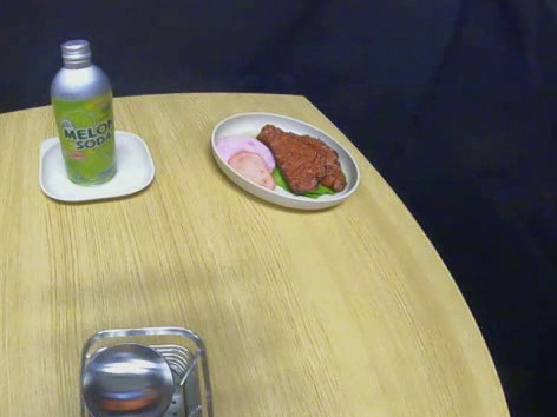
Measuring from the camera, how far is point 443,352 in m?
0.390

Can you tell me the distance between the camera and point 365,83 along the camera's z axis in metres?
0.845

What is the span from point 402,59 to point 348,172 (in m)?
0.509

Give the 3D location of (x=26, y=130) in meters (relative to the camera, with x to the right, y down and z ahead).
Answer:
(-0.361, -0.160, 0.493)

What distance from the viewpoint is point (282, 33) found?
2.293ft

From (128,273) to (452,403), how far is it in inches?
15.15

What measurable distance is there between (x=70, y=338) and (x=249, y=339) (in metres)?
0.162

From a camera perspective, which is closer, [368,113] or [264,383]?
[264,383]

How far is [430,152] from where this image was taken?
90.7 cm

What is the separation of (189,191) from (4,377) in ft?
1.019

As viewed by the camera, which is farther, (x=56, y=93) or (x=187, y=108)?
(x=187, y=108)

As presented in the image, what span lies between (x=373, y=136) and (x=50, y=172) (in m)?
0.780

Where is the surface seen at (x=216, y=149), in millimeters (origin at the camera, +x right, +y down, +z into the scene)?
(-73, -86, 480)

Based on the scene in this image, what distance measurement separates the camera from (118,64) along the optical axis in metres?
0.622

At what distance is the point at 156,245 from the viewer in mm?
379

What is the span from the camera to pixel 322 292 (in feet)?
1.295

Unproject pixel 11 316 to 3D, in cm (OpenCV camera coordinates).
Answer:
(-23.6, 10.5, 27.2)

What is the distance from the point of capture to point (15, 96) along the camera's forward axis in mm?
569

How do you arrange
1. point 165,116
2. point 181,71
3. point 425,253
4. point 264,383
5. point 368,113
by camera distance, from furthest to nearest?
1. point 368,113
2. point 181,71
3. point 165,116
4. point 425,253
5. point 264,383

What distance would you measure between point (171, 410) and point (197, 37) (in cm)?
67.1

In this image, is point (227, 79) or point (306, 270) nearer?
point (306, 270)

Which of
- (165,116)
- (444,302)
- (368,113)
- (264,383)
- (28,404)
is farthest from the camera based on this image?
(368,113)

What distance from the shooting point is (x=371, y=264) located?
449 millimetres
